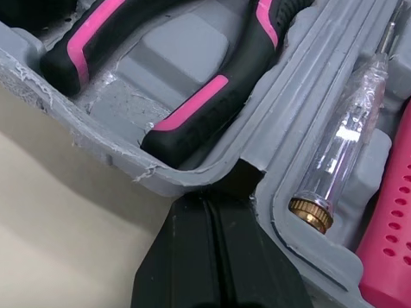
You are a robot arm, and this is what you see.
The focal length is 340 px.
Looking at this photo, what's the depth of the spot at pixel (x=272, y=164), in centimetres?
Roughly 8.8cm.
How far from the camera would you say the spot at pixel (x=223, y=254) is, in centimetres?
The depth is 6.4cm.
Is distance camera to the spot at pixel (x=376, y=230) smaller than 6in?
Yes.
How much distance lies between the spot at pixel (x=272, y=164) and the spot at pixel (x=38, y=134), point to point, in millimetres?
It's about 67mm.
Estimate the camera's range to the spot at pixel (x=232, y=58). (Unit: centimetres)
The depth is 10.3cm.
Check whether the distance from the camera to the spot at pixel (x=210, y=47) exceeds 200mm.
No.
